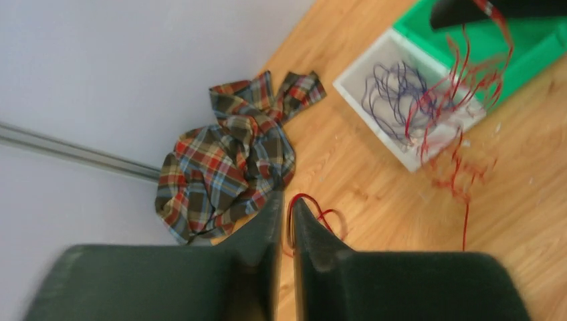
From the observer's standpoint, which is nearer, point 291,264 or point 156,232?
point 291,264

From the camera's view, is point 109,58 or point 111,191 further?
point 111,191

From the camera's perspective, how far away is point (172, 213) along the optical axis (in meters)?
0.654

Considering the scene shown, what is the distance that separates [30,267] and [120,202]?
0.214 m

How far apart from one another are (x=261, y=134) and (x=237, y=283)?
558 millimetres

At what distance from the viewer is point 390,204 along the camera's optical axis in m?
0.439

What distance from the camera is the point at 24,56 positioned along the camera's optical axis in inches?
18.91

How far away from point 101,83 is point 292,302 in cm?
54.9

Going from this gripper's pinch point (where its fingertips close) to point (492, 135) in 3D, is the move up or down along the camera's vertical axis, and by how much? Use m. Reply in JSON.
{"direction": "up", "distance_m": 0.056}

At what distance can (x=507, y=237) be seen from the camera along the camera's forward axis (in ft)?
1.131

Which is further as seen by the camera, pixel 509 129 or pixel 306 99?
pixel 306 99

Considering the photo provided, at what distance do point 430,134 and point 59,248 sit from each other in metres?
0.587

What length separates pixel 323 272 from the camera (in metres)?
0.044

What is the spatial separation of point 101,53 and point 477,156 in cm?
65.2

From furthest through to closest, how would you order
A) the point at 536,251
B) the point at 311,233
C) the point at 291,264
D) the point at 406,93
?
the point at 291,264
the point at 406,93
the point at 536,251
the point at 311,233

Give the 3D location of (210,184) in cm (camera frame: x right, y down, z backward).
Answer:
(-16.5, 4.5, -60.9)

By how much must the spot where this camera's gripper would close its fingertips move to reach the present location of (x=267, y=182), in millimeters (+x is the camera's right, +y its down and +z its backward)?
(-41, 18, -412)

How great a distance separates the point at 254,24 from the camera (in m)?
0.640

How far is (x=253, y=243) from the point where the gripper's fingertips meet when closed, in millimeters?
68

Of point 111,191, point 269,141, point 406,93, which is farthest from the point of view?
point 111,191

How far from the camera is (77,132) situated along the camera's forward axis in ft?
1.970

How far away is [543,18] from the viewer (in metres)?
0.141

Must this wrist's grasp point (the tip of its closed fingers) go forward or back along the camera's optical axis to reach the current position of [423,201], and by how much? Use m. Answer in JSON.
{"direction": "forward", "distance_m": 0.263}

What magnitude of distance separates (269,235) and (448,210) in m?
0.379

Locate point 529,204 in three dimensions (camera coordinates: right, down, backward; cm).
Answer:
(28.8, 5.0, -34.2)

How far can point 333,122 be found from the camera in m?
0.544

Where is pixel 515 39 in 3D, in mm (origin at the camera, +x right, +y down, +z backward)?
(315, -173, -397)
